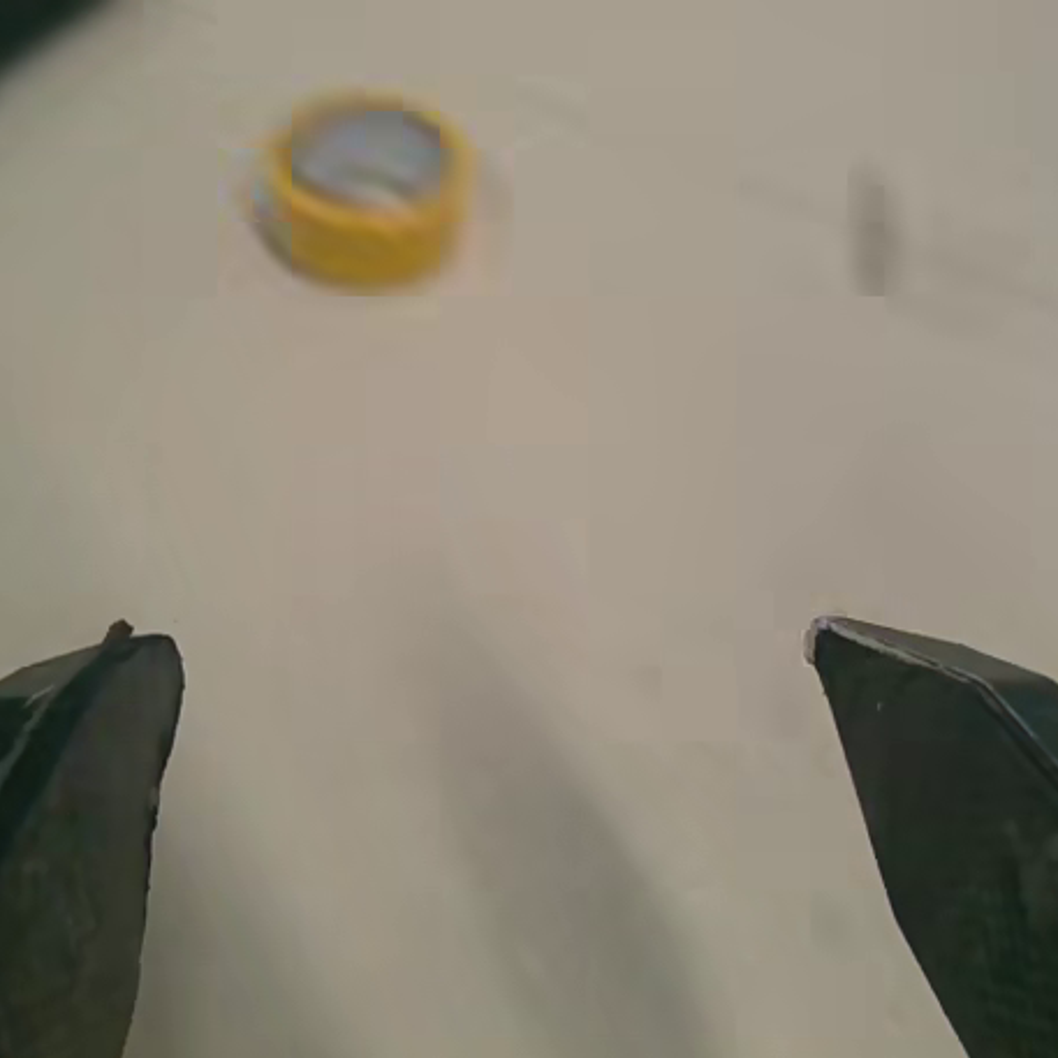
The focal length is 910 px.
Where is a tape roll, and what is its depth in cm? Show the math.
Position in the image: (364, 172)
Endpoints: (267, 177), (464, 205)
Span in pixels = √((464 - 267)² + (205 - 177)²) = 199 px
Actual span ≈ 4.3 cm
Distance from the camera = focal length · actual span / span in pixels = 910 · 4.3 / 199 = 19.7 cm
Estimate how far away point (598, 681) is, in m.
0.154
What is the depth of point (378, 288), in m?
0.202
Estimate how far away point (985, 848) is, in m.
0.070
